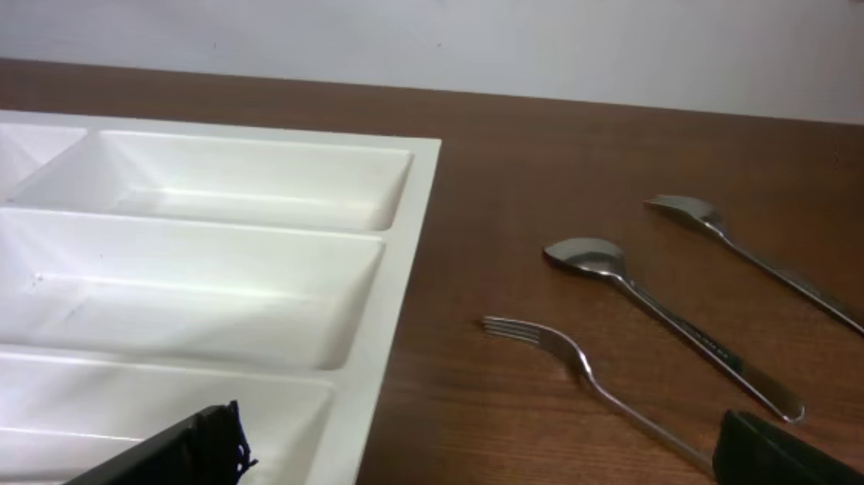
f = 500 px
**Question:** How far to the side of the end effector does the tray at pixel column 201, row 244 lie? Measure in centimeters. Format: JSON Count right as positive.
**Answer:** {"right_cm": -17.2}

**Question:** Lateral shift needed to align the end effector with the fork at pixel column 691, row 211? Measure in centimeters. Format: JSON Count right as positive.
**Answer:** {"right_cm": 17.2}

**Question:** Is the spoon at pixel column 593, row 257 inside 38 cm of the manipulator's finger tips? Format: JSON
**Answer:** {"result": true}

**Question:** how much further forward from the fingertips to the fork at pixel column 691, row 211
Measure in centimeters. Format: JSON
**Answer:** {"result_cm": 30.5}

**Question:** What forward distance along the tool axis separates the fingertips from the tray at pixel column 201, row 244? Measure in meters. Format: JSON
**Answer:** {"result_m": 0.208}

